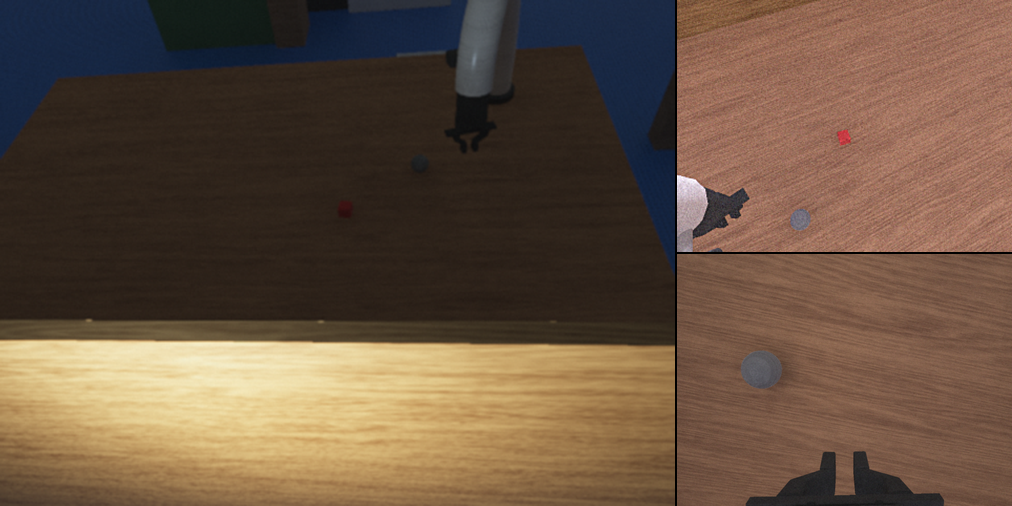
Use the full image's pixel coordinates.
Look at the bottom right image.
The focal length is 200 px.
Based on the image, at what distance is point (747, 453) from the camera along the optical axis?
249 millimetres

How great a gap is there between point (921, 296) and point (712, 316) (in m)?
0.229

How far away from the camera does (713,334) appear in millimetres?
222

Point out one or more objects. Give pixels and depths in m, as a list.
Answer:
- ball [761, 369]: 0.191 m

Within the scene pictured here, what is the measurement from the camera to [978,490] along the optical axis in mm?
261

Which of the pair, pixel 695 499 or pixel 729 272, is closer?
pixel 729 272

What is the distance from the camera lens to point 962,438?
0.247 meters

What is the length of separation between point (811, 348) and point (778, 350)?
0.121ft

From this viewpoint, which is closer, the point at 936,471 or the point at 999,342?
the point at 999,342

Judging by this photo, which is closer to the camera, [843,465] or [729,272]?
[729,272]

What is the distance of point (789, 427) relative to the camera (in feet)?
0.798

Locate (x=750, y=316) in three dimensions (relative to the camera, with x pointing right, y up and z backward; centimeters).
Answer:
(-10.3, 6.9, -21.8)

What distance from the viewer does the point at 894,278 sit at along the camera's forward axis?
8.35 inches

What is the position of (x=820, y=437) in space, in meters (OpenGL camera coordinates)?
(-0.030, -0.071, -0.246)

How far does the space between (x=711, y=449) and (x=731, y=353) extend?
124 mm

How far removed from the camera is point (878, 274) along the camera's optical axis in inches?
8.31

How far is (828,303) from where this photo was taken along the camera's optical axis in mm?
216
